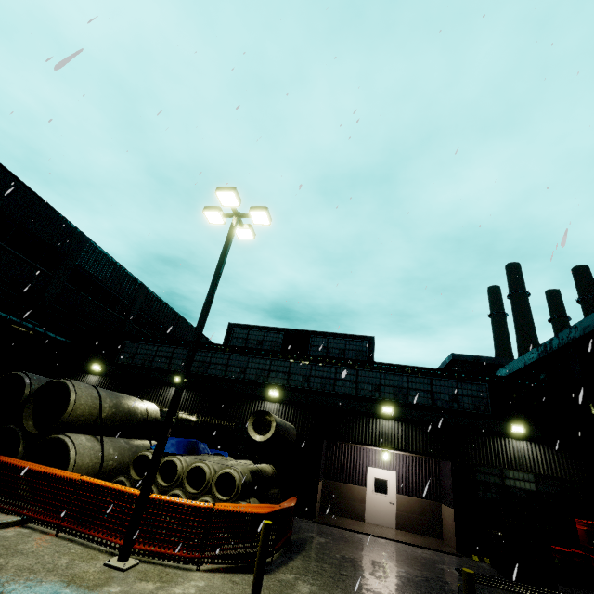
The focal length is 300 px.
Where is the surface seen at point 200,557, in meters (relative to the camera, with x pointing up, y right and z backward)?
(-6.00, -2.23, -6.84)

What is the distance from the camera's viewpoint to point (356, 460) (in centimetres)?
1633

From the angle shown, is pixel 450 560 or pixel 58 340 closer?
pixel 450 560

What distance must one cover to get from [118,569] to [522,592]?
11.2m

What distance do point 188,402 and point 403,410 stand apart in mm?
11958

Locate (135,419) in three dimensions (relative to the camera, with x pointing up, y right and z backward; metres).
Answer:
(-5.62, -7.42, -13.69)

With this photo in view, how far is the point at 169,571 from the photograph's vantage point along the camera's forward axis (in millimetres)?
6500

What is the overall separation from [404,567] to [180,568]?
7193 millimetres

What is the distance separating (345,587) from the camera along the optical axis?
7.33 meters

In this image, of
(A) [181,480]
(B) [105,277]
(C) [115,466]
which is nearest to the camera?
(A) [181,480]

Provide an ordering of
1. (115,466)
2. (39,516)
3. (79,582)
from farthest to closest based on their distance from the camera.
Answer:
(115,466) → (39,516) → (79,582)

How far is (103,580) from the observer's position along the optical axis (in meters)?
5.67

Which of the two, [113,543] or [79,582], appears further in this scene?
[113,543]

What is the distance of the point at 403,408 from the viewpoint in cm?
1538

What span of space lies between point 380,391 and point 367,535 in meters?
6.30

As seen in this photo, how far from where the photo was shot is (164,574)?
20.8 ft

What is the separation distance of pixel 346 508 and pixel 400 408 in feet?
19.2

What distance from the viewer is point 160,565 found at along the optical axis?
6.68 metres

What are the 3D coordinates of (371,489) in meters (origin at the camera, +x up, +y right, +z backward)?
(-10.14, 3.93, -15.64)

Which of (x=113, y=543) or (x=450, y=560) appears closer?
(x=113, y=543)

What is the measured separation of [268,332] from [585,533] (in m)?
18.2

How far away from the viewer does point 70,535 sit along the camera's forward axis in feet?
24.3

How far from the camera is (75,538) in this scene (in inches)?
286
